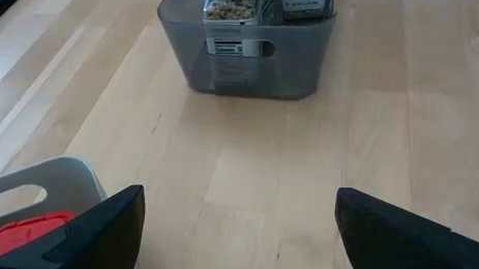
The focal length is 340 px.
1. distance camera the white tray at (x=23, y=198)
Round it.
28 centimeters
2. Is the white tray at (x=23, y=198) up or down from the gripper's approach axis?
down
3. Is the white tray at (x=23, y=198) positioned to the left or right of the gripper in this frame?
left
